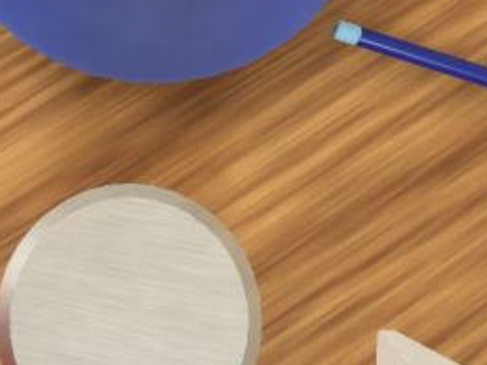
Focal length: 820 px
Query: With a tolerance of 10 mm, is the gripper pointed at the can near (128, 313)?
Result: no
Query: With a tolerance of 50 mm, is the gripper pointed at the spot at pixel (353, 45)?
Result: no
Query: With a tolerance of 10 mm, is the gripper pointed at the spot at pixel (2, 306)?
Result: no
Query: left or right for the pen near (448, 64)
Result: right
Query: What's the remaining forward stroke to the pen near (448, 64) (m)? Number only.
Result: 0.211
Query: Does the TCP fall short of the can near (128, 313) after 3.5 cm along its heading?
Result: yes
